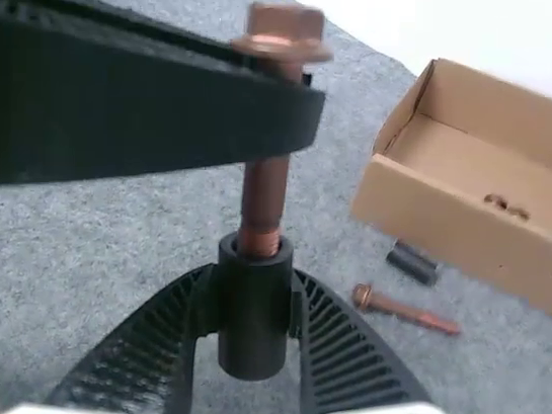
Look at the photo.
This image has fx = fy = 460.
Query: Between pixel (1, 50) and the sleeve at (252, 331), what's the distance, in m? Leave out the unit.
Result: 0.083
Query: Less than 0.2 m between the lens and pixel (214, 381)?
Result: No
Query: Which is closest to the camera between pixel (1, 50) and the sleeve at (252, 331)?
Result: pixel (1, 50)
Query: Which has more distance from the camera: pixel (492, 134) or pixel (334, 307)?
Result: pixel (492, 134)
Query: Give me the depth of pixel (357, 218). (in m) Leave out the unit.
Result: 0.377
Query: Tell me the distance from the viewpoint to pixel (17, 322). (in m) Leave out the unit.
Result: 0.282
